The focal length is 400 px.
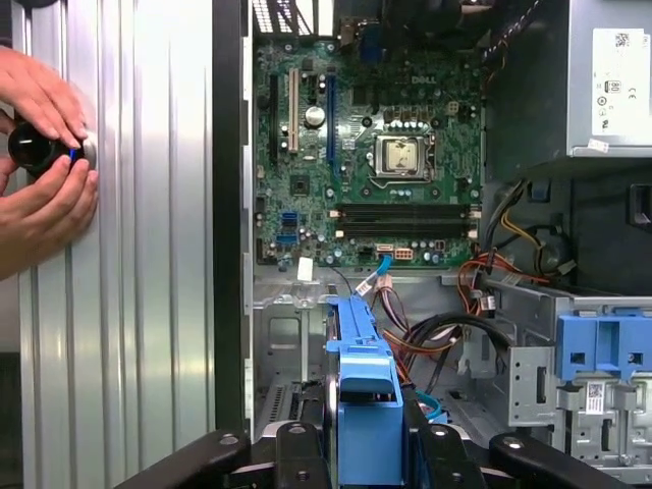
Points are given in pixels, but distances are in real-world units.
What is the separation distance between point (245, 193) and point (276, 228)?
5.95 inches

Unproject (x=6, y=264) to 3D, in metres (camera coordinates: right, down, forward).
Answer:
(-0.336, 0.016, 0.420)

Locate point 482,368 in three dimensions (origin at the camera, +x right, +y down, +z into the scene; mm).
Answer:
(157, 119, 403)

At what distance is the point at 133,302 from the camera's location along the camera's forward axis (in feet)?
1.483

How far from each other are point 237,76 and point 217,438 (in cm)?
24.2

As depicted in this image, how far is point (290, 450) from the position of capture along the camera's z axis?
0.328ft

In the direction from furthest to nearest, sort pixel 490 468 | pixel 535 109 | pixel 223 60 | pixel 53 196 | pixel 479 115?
1. pixel 479 115
2. pixel 53 196
3. pixel 535 109
4. pixel 223 60
5. pixel 490 468

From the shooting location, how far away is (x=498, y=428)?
38.3cm

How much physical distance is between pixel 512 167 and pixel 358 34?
0.206 meters

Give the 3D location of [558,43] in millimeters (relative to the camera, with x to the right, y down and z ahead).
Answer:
(178, -158, 305)

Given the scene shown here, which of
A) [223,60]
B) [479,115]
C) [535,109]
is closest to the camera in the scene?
[223,60]

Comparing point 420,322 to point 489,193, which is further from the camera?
point 489,193

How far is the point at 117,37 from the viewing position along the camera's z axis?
443 millimetres

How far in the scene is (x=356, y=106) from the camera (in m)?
0.433

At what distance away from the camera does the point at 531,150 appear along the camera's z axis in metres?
0.349

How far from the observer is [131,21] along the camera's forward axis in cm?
44.2

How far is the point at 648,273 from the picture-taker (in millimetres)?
334

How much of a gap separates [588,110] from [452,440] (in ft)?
0.963

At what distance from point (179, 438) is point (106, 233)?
0.248 meters

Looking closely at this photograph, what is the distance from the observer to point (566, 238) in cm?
44.7

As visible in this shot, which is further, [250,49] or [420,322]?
[420,322]

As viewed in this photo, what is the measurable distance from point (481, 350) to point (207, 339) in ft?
0.967

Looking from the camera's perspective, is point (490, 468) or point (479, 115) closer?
point (490, 468)
